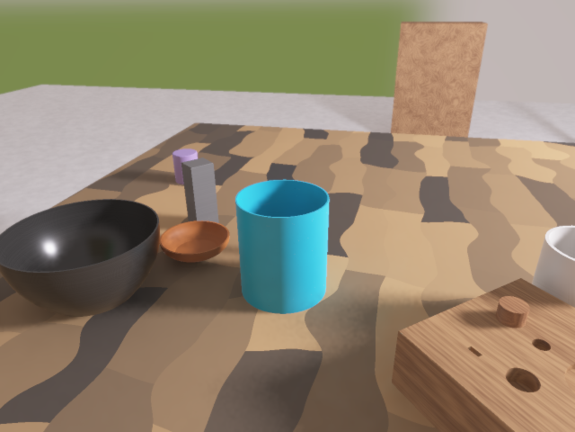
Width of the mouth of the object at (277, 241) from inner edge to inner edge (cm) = 9.6
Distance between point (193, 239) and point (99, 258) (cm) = 12.2
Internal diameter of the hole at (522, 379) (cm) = 2.3
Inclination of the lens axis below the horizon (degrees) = 26
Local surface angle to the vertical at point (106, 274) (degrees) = 7
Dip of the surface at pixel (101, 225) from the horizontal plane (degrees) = 72
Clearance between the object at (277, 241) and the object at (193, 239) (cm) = 4.6
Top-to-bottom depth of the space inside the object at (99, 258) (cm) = 7.8
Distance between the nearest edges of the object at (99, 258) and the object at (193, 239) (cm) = 1.7
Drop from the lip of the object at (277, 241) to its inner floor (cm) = 11.1
